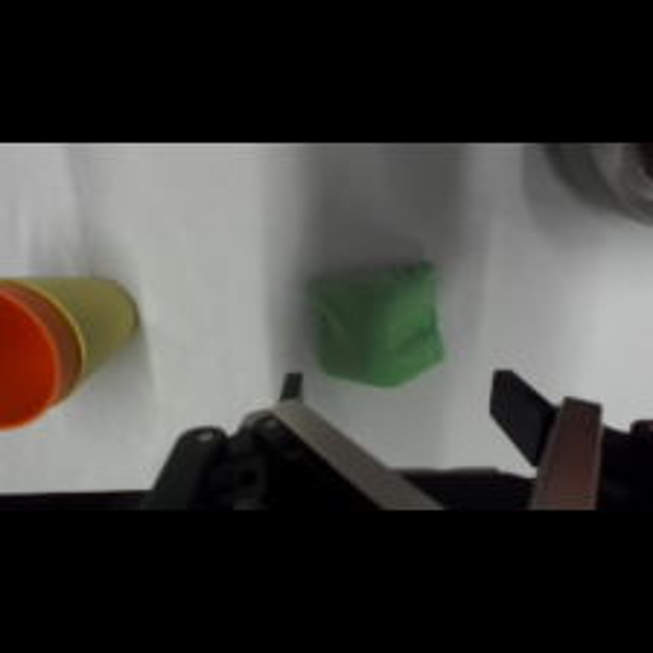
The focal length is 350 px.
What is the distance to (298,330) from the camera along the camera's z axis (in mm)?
280

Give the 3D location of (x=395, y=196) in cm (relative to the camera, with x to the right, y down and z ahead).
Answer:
(4.8, -9.7, 25.4)

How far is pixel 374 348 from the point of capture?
239mm

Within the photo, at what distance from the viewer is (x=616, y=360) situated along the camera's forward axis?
29.2cm

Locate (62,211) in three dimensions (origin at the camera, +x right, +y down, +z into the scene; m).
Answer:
(-0.189, -0.086, 0.251)

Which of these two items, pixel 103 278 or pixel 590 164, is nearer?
pixel 590 164

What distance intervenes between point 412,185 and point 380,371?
135 millimetres

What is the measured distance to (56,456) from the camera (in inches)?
12.03

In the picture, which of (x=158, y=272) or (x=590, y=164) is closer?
(x=590, y=164)

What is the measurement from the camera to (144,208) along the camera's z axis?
25.2cm

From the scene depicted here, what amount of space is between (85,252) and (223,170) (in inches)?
4.68

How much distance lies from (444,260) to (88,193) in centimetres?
26.1

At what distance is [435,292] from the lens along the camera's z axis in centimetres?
27.4

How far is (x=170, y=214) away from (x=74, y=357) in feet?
0.39

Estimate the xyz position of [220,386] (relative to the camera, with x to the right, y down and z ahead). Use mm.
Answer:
(-89, 46, 292)

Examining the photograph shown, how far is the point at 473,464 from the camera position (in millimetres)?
319

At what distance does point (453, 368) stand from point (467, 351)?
19 millimetres

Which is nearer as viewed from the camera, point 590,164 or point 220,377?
point 590,164

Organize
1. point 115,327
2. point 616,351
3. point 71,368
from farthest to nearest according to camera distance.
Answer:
point 616,351 → point 115,327 → point 71,368

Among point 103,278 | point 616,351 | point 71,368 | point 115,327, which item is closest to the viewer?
point 71,368

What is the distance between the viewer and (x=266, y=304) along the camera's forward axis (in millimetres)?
274

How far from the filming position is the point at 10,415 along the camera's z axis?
197mm

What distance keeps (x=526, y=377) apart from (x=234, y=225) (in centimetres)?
26.4
